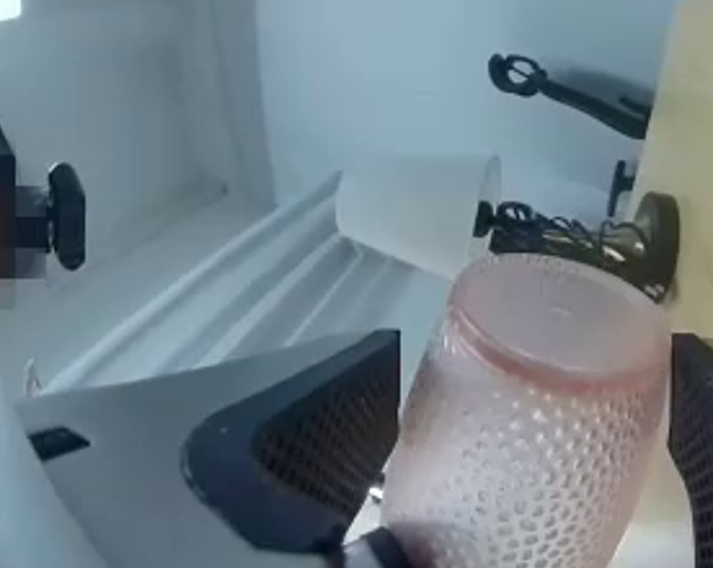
How far is the surface at column 572, row 37 away from the cup @ column 536, row 460? The distance is about 59.9 in.
Please compute the straight-line distance between the surface at column 510, row 453 and the surface at column 200, row 213. Looks like 111.3 in.
Depth to the surface at column 517, row 109, please. Depth: 53.5 in.
How far into the scene is the surface at column 264, row 293, counting from the camera? About 72.9 in.
Which is more close to camera, the surface at column 200, row 213 or the surface at column 564, row 460? That would be the surface at column 564, row 460.
